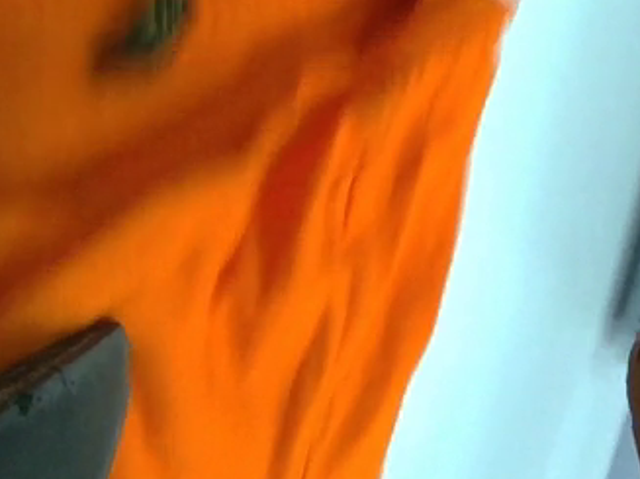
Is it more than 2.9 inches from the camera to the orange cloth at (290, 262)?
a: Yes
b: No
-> a: Yes
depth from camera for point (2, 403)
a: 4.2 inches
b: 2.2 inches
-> a: 4.2 inches
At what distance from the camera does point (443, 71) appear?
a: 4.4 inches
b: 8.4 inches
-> b: 8.4 inches
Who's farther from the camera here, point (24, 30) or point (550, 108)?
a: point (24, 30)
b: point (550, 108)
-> b: point (550, 108)
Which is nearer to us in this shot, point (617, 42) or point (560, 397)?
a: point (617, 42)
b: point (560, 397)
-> a: point (617, 42)
